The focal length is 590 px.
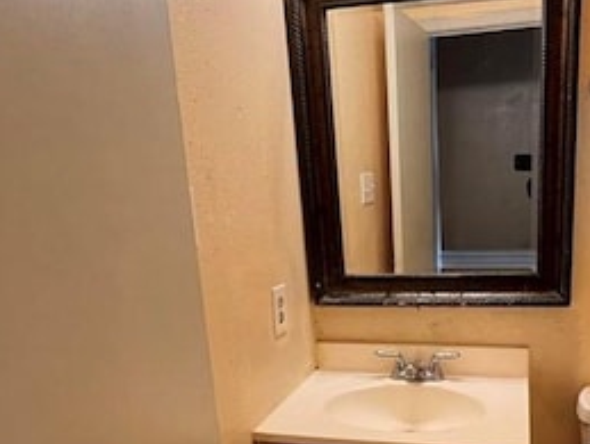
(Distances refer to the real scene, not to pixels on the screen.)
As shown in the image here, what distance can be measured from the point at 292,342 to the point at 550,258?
738 mm

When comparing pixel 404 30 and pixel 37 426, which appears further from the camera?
pixel 404 30

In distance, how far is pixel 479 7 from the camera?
1567 millimetres

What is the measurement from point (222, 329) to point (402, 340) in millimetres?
646

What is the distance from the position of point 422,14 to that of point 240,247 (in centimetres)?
80

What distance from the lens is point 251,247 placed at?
4.58 ft

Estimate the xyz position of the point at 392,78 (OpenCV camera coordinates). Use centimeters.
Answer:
(28, -38, 168)

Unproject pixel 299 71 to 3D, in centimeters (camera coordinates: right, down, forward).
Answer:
(3, -38, 166)

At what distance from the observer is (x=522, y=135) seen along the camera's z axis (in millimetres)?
1533

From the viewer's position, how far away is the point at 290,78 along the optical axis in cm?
166

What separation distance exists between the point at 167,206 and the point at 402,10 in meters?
1.06

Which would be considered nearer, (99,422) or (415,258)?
(99,422)

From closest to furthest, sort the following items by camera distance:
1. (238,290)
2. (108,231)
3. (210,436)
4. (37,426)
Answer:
(37,426)
(108,231)
(210,436)
(238,290)

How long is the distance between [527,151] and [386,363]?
2.34 feet

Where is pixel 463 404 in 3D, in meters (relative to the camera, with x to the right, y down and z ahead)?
(0.46, 0.49, 1.48)

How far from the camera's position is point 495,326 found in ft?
5.21

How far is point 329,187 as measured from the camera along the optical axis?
1.70m

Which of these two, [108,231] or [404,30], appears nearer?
[108,231]

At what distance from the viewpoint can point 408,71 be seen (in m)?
1.66

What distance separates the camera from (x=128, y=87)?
79 centimetres

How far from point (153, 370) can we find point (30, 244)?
24 centimetres

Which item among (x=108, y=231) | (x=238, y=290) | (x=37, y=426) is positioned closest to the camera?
(x=37, y=426)

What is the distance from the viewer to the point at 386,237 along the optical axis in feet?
5.54
